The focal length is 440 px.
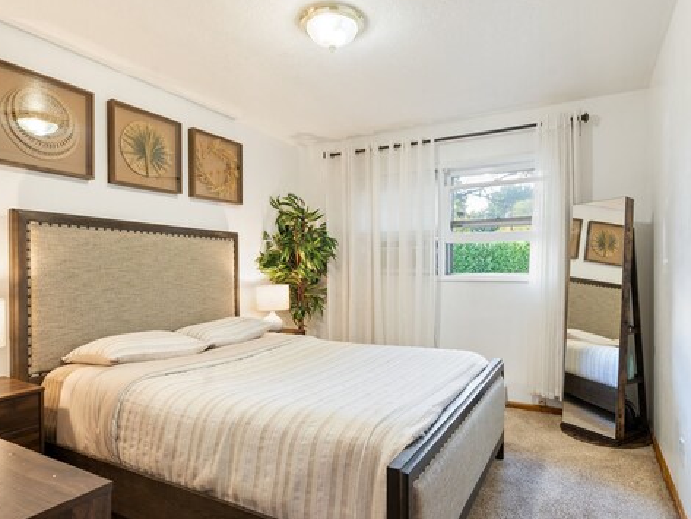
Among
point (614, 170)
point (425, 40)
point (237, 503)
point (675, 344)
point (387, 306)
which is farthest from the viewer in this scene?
point (387, 306)

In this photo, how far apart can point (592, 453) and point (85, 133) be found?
12.6 ft

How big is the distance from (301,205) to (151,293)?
6.55 feet

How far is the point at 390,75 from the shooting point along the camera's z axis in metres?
3.11

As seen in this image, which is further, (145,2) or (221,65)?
(221,65)

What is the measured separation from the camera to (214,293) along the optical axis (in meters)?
3.56

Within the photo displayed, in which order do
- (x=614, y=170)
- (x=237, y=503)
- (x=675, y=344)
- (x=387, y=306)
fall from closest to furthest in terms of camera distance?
(x=237, y=503)
(x=675, y=344)
(x=614, y=170)
(x=387, y=306)

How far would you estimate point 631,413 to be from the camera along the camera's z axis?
3076 mm

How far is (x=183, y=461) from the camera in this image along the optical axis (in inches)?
68.6

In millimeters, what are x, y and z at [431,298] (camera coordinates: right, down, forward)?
(796, 367, 4006)

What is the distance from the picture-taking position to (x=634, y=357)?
3048 mm

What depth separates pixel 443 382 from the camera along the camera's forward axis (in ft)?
6.92

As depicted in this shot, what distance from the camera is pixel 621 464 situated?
103 inches

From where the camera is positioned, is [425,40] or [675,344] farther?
[425,40]

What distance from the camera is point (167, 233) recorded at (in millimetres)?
3233

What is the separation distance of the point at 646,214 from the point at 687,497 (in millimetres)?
2112

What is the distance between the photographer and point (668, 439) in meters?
2.40

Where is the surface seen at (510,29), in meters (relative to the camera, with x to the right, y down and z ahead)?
(0.94, -1.31, 2.52)

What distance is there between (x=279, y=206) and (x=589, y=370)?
3.07 metres

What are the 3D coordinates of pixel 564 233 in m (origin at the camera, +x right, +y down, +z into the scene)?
(1.77, -0.21, 3.51)

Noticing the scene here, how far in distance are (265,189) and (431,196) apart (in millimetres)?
1613

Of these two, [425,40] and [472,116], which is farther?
[472,116]

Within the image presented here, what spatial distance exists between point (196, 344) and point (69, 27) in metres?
1.96
